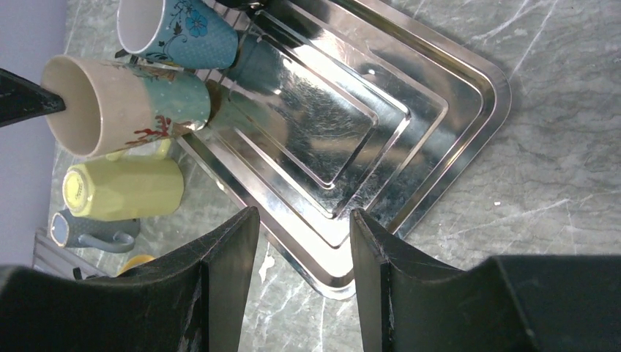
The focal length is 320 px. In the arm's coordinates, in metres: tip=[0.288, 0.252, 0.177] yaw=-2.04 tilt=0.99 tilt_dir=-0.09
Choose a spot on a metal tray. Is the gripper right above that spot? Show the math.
Metal tray: at (363, 109)
Where the gripper would land: (398, 197)
Gap right in the image ≈ -0.033 m
Gap up in the image ≈ 0.084 m
Image right, in the arm's axes = (cos(yaw), sin(yaw)) = (cos(-2.04), sin(-2.04)) = (-0.452, -0.892)
Image up, in the arm's axes = (-sin(yaw), cos(yaw)) = (0.892, -0.452)
Move = gap right × image right + gap up × image up = -0.033 × (-0.452, -0.892) + 0.084 × (0.892, -0.452) = (0.090, -0.009) m
Goal = tip + move = (0.288, 0.252) + (0.090, -0.009) = (0.378, 0.243) m
Length of the move = √(0.090² + (-0.009)²) = 0.090 m
Lined up (within 0.02 m)? 0.090 ≥ 0.02, so no
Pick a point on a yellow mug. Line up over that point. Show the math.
Yellow mug: at (119, 187)
Where the gripper would land: (398, 197)
Gap right in the image ≈ -0.288 m
Gap up in the image ≈ 0.009 m
Image right, in the arm's axes = (cos(yaw), sin(yaw)) = (cos(-2.04), sin(-2.04)) = (-0.452, -0.892)
Image up, in the arm's axes = (-sin(yaw), cos(yaw)) = (0.892, -0.452)
Move = gap right × image right + gap up × image up = -0.288 × (-0.452, -0.892) + 0.009 × (0.892, -0.452) = (0.138, 0.253) m
Goal = tip + move = (0.288, 0.252) + (0.138, 0.253) = (0.426, 0.505) m
Length of the move = √(0.138² + 0.253²) = 0.288 m
Lined up to begin with (within 0.02 m)? 0.288 ≥ 0.02, so no
